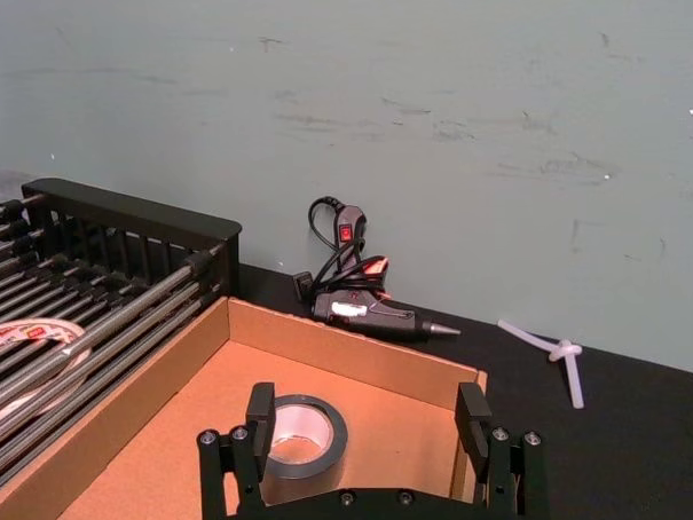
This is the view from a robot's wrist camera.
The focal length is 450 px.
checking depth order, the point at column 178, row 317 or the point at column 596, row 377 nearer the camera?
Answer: The point at column 178, row 317, by the look of it.
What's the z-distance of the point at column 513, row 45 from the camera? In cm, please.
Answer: Its depth is about 30.9 centimeters.
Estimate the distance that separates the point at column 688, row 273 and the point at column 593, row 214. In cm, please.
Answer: The distance is about 8.3 centimeters.
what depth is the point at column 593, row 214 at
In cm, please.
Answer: It's about 33.9 centimeters away.
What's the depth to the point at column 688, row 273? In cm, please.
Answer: 33.4 centimeters or so.
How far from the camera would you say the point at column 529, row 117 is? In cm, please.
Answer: Approximately 32.5 centimeters.
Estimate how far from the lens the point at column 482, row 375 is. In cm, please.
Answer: Roughly 29.3 centimeters from the viewpoint.
